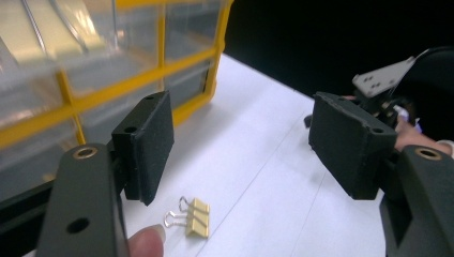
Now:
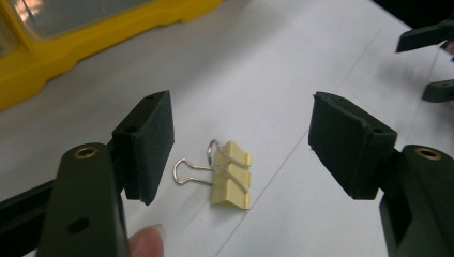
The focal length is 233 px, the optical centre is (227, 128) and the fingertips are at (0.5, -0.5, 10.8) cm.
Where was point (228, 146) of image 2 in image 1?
[193, 200]
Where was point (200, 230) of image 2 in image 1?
[180, 251]
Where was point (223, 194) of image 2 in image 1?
[190, 227]
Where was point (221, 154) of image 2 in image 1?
[188, 205]
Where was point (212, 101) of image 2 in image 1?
[185, 175]
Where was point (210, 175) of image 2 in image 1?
[185, 220]
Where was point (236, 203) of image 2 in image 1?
[199, 232]
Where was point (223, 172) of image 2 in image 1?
[190, 215]
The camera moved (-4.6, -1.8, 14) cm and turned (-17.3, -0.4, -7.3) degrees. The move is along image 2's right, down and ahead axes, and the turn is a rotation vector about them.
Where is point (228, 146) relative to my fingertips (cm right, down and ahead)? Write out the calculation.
Match in image 1: (193, 200)
Lens distortion: small
Without the rotation = (193, 200) rotated by (17.3, 0.4, 7.3) degrees = (192, 123)
Shift in x = 192 - 228 = -36 px
Pixels from centre = 192 - 227 = -35 px
Depth = (focal length * move right - pixels from centre * move ahead) / shift = (233 * (-4.6) - (-35) * 14) / (-36) = (-1071.8 - (-490)) / (-36) = -581.8 / (-36) = 16.2 cm
Right of the camera = (x - centre x) * depth / focal length = (228 - 227) * 16.2 / 233 = 0.1 cm
Down from the camera = (y - centre y) * depth / focal length = (146 - 128) * 16.2 / 233 = 1.3 cm
From the fingertips = (right, down, depth) - fingertips = (0.1, 1.3, 16.2) - (0.5, -0.5, 10.8) = (-0.4, 1.8, 5.4) cm
Is that point where the fingertips would close? no
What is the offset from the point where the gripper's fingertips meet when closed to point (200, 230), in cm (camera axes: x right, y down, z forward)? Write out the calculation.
Match in image 1: (180, 251)
Lens distortion: small
Without the rotation = (180, 251) rotated by (17.3, 0.4, 7.3) degrees = (177, 165)
Shift in y = 165 - 230 = -65 px
Pixels from centre = 165 - 128 = 37 px
Depth = (focal length * move down - pixels from centre * move ahead) / shift = (233 * (-1.8) - 37 * 14) / (-65) = (-419.4 - 518) / (-65) = -937.4 / (-65) = 14.4 cm
Right of the camera = (x - centre x) * depth / focal length = (200 - 227) * 14.4 / 233 = -1.7 cm
Down from the camera = (y - centre y) * depth / focal length = (230 - 128) * 14.4 / 233 = 6.3 cm
From the fingertips = (right, down, depth) - fingertips = (-1.7, 6.3, 14.4) - (0.5, -0.5, 10.8) = (-2.2, 6.8, 3.6) cm
Is that point where the fingertips would close? no
